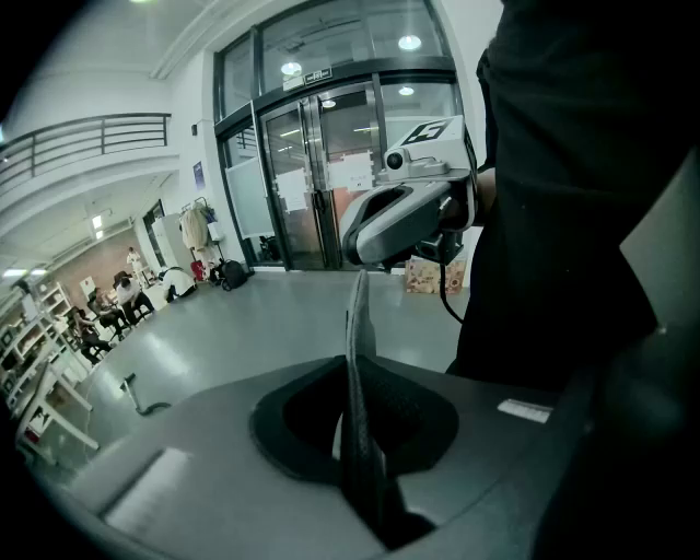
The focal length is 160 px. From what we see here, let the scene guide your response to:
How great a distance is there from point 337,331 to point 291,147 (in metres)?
2.264

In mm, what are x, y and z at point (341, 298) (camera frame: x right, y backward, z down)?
(-78, -1849, 248)

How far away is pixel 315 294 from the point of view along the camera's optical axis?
1.957 metres

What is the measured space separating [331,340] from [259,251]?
2415 millimetres

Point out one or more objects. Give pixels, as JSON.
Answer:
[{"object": "thin dark sheet", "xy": [358, 318]}]

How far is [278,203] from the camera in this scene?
7.134 ft

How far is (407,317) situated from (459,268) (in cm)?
75.3

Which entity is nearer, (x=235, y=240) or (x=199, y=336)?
(x=199, y=336)

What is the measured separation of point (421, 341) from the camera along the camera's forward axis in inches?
47.72

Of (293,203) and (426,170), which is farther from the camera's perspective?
(293,203)

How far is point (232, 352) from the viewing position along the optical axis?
4.097 feet

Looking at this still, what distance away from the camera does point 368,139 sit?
1506 millimetres

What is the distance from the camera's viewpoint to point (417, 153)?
14.3 cm

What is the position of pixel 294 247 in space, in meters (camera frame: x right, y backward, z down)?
(-0.841, -2.475, -0.445)

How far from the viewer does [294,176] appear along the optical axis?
1918 millimetres

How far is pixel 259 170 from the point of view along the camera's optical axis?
1.980 metres

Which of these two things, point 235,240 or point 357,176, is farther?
point 235,240

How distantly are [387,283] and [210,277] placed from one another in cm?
295.5
